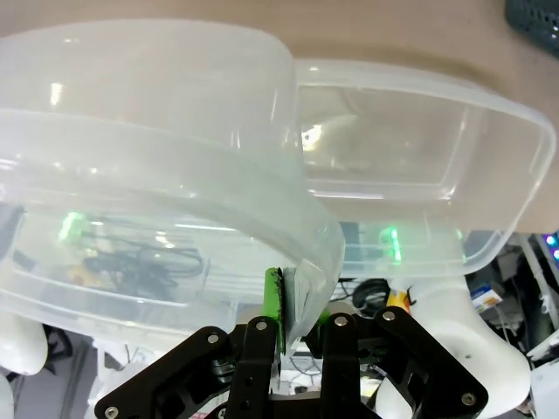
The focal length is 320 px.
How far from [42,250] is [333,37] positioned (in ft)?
1.11

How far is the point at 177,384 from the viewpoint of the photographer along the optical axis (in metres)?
0.08

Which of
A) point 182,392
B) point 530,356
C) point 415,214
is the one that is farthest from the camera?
point 530,356

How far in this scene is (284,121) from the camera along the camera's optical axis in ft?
0.93

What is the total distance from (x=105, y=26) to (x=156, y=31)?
62 mm

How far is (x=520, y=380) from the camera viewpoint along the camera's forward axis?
309 mm

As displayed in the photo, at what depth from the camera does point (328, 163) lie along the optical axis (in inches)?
13.69

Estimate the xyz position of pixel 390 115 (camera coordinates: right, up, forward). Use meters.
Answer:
(0.110, 0.103, 0.302)

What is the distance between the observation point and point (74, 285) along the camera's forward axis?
238 mm

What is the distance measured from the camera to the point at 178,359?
0.09 metres

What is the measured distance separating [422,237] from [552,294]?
1417 mm

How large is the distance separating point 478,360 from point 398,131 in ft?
1.13

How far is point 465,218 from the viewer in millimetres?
388

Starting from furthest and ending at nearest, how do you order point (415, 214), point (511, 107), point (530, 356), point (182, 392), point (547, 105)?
point (530, 356) → point (415, 214) → point (547, 105) → point (511, 107) → point (182, 392)

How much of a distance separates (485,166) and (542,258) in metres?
1.43

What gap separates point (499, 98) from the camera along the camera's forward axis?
188 millimetres

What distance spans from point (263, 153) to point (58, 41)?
0.26m

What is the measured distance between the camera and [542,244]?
1.23 m

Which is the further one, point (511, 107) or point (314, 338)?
point (511, 107)

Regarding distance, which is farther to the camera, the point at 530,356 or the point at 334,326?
the point at 530,356

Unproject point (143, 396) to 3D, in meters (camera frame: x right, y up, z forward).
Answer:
(-0.040, -0.052, 0.074)

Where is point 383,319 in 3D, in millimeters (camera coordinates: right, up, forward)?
(36, -37, 106)

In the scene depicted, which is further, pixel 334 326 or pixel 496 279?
pixel 496 279
